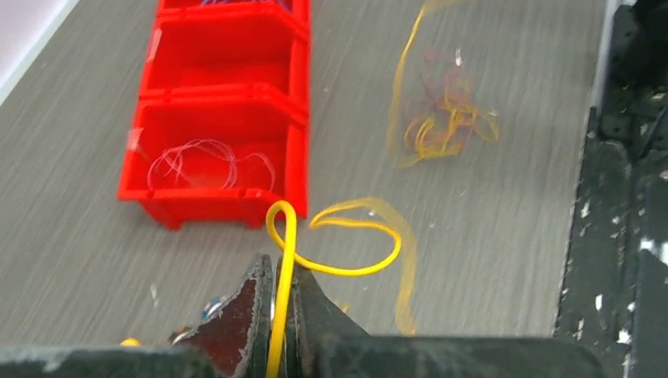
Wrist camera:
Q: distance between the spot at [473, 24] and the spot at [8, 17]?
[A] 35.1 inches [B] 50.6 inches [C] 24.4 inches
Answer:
[C] 24.4 inches
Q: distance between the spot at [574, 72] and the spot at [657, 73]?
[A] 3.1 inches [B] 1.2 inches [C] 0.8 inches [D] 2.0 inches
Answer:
[A] 3.1 inches
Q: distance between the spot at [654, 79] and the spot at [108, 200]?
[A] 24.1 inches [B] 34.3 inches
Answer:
[A] 24.1 inches
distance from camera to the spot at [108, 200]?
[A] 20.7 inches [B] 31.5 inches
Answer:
[A] 20.7 inches
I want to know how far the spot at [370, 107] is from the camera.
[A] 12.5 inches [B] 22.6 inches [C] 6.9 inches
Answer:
[B] 22.6 inches
